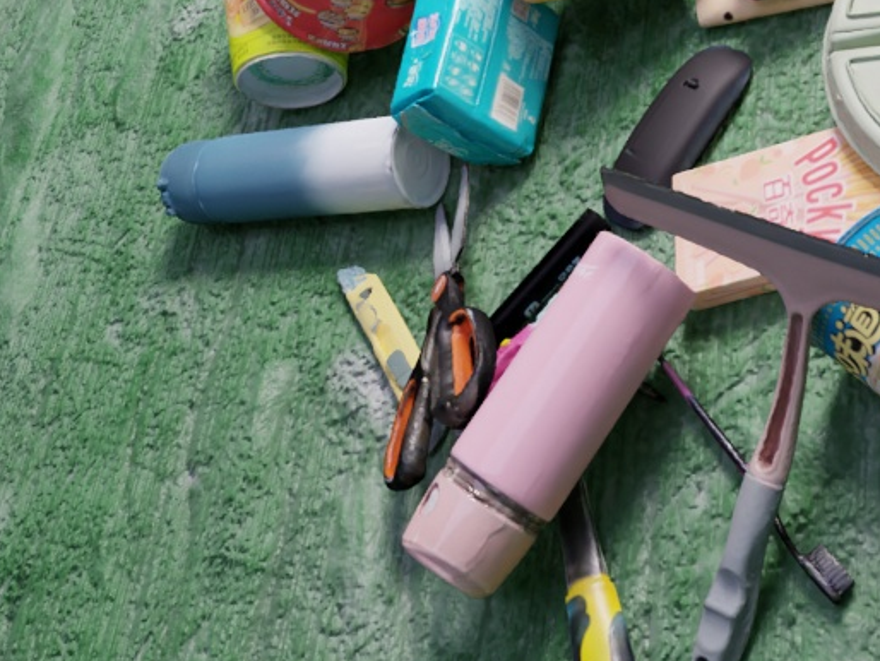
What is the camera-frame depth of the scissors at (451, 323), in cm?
95.3
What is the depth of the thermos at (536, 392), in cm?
85.1
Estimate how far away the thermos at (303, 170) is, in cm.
108.4
